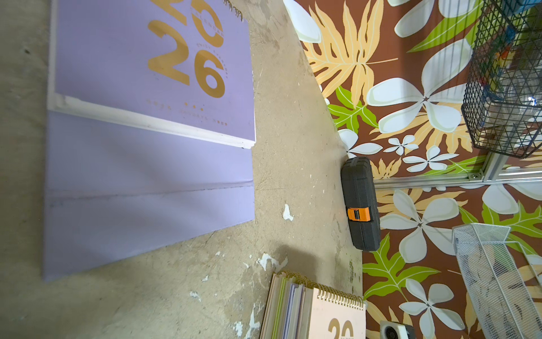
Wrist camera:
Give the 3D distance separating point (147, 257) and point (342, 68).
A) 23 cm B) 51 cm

B

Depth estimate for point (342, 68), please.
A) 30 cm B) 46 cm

B

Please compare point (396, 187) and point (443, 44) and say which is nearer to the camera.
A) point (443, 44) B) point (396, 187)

A

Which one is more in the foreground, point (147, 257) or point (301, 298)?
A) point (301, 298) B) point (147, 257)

B

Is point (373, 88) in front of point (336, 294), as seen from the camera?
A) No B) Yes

A

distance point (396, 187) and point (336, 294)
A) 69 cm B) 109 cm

A

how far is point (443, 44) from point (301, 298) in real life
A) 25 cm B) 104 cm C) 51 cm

C

